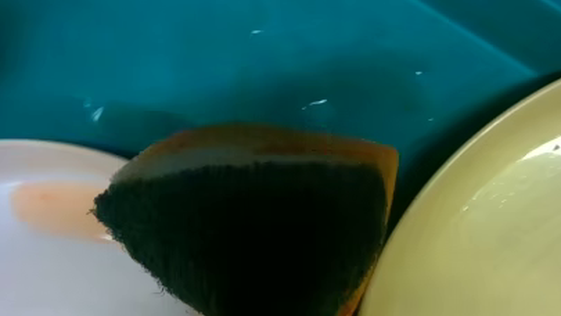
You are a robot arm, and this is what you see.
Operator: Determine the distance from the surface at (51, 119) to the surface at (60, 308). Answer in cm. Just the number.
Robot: 6.1
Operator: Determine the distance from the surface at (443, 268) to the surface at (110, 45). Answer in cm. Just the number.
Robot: 12.7
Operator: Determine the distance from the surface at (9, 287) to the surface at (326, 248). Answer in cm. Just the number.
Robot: 11.9
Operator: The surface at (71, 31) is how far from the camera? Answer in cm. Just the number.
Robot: 14.4
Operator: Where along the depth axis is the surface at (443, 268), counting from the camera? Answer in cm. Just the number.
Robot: 14.0
